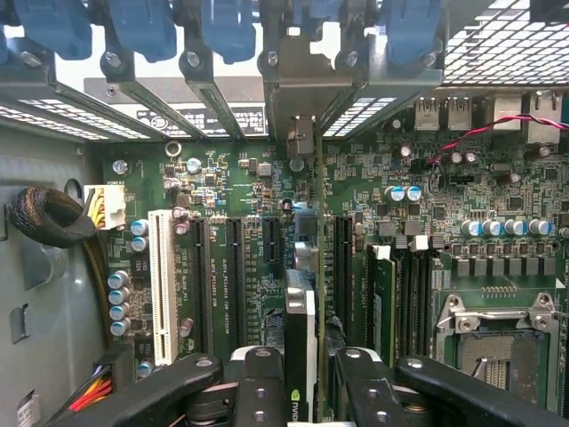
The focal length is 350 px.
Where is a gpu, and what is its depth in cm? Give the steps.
Location: (300, 356)
Opposite edges: (284, 344), (316, 344)
Apparent span = 316 - 284 = 32 px
Real span ≈ 1.2 cm
Distance from the camera = focal length · real span / apparent span = 350 · 1.2 / 32 = 13.1 cm
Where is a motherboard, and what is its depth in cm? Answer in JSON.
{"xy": [239, 191], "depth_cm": 20.1}
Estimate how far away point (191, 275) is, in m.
0.203
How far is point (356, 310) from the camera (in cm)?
20.7
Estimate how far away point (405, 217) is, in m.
0.204
